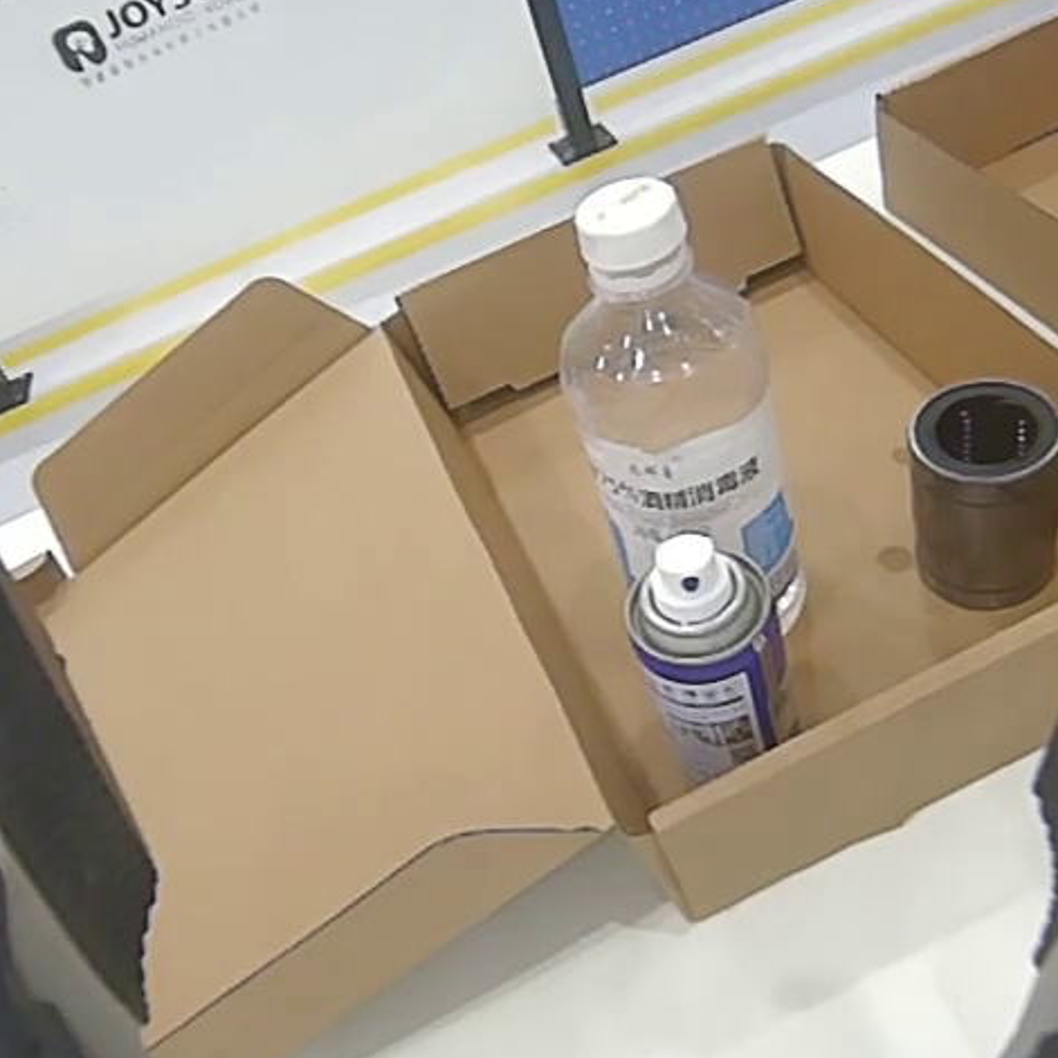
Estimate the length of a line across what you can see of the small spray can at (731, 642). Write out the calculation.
Physical size: about 4.1 cm
Edges: (647, 676), (779, 623)
Size in the image = sqrt((779 - 647)^2 + (676 - 623)^2) = 142 px
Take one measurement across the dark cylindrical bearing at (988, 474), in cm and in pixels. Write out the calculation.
Physical size: about 8.1 cm
Edges: (988, 380), (988, 607)
Size in the image = 607 - 380 = 227 px
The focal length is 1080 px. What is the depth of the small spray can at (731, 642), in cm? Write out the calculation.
Distance from the camera = focal length * physical size / size in the image = 1080 * 4.1 / 142 = 31.2 cm
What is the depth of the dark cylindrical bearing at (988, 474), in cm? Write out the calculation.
Distance from the camera = focal length * physical size / size in the image = 1080 * 8.1 / 227 = 38.5 cm
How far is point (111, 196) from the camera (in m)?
2.323
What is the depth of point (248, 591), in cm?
45.5
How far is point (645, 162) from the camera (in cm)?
228.9
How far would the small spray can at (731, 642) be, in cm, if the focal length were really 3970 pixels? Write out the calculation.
Distance from the camera = focal length * physical size / size in the image = 3970 * 4.1 / 142 = 114.6 cm
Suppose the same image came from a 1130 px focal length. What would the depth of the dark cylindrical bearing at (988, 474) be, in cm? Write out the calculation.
Distance from the camera = focal length * physical size / size in the image = 1130 * 8.1 / 227 = 40.3 cm
